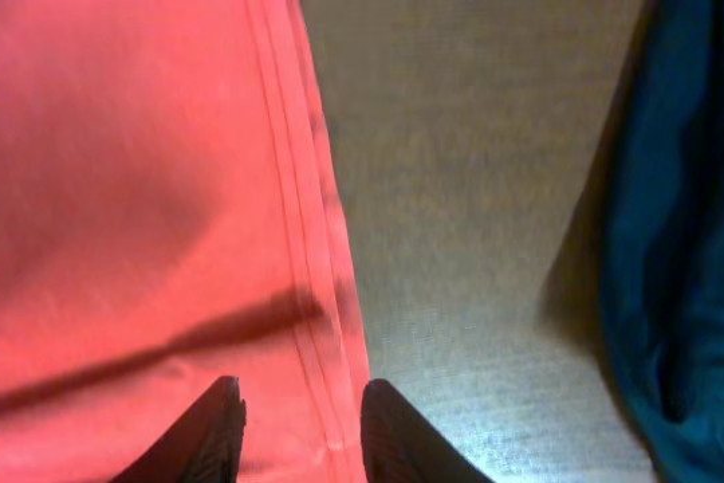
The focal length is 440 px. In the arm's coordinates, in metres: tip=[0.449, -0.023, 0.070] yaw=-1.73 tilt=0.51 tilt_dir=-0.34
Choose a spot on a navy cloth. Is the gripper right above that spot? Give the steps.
Navy cloth: at (667, 282)
Where the gripper would land: (281, 343)
Offset right in the picture ≈ 0.148 m
Offset up in the picture ≈ 0.025 m
Picture right, in the arm's axes = (cos(yaw), sin(yaw)) = (cos(-1.73), sin(-1.73)) = (-0.159, -0.987)
Picture up, in the arm's axes = (-sin(yaw), cos(yaw)) = (0.987, -0.159)
Move = offset right * picture right + offset up * picture up = 0.148 * (-0.159, -0.987) + 0.025 * (0.987, -0.159) = (0.001, -0.150) m
Target = tip + move = (0.449, -0.023) + (0.001, -0.150) = (0.450, -0.173) m
Length of the move = sqrt(0.001^2 + (-0.150)^2) = 0.150 m
Lined up (within 0.02 m)? 0.150 >= 0.02, so no
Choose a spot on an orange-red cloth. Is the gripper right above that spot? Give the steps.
Orange-red cloth: at (114, 260)
Where the gripper would land: (281, 343)
Offset right in the picture ≈ -0.065 m
Offset up in the picture ≈ 0.031 m
Picture right, in the arm's axes = (cos(yaw), sin(yaw)) = (cos(-1.73), sin(-1.73)) = (-0.159, -0.987)
Picture up, in the arm's axes = (-sin(yaw), cos(yaw)) = (0.987, -0.159)
Move = offset right * picture right + offset up * picture up = -0.065 * (-0.159, -0.987) + 0.031 * (0.987, -0.159) = (0.041, 0.059) m
Target = tip + move = (0.449, -0.023) + (0.041, 0.059) = (0.490, 0.036) m
Length of the move = sqrt(0.041^2 + 0.059^2) = 0.072 m
Lined up (within 0.02 m)? 0.072 >= 0.02, so no
